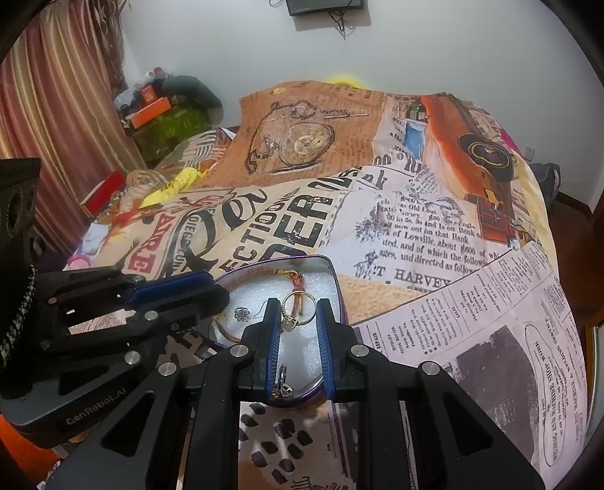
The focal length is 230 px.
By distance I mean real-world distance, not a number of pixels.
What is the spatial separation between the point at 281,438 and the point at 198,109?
1826 mm

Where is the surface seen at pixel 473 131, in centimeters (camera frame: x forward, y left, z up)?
(38.7, -43.5, 28.7)

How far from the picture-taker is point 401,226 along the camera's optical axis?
0.20 meters

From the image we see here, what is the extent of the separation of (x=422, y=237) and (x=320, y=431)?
172mm

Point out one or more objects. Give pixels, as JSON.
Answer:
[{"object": "gold ring", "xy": [300, 298]}]

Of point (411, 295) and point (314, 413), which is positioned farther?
point (411, 295)

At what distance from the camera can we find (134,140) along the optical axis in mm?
1316

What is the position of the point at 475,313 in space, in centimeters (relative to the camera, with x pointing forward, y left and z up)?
(12.9, -13.4, -4.8)

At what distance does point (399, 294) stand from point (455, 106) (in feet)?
2.00

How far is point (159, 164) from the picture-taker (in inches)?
40.37

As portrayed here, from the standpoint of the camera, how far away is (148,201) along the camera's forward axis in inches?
20.56

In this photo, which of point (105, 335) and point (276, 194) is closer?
point (105, 335)

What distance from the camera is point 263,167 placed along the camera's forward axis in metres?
0.48

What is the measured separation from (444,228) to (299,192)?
0.16 metres

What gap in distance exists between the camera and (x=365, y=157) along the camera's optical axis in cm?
36.4

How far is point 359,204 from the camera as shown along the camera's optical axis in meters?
0.23

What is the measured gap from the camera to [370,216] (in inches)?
8.45

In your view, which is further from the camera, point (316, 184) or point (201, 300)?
point (316, 184)
